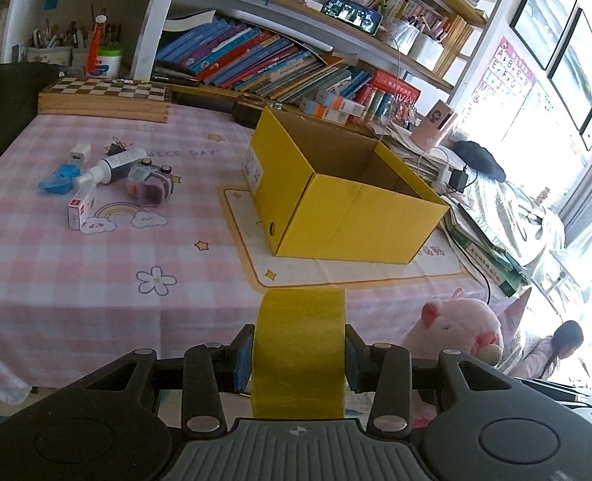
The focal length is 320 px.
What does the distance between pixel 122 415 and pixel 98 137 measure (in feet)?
1.739

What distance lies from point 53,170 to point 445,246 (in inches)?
27.93

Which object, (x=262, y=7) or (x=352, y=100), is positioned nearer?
(x=262, y=7)

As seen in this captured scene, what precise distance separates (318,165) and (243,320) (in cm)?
33.9

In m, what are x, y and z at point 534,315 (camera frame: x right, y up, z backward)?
(1.321, -0.395, -1.358)

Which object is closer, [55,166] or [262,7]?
[55,166]

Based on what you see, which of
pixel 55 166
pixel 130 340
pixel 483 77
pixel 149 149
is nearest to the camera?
pixel 130 340

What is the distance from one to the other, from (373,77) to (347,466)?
41.94 inches

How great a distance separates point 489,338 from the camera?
15.6cm

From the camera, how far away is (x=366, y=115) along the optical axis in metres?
0.942

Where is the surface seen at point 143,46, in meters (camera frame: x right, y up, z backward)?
(-0.336, 0.436, -0.552)

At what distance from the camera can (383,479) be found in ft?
0.138

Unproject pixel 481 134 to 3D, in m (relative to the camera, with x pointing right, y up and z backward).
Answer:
(1.041, 0.612, -1.500)

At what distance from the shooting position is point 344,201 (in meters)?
0.352

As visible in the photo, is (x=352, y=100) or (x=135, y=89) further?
(x=352, y=100)

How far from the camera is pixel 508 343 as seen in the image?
2.574 ft

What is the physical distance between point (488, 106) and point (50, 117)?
1.836m

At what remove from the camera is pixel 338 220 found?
1.215 ft

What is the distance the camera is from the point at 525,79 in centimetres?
129.5

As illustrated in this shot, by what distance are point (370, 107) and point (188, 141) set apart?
2.115 ft

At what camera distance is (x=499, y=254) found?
23.96 inches

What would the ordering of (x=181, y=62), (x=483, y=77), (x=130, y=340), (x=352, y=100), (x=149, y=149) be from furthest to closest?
(x=483, y=77)
(x=352, y=100)
(x=181, y=62)
(x=149, y=149)
(x=130, y=340)

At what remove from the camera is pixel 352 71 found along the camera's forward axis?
88.9cm
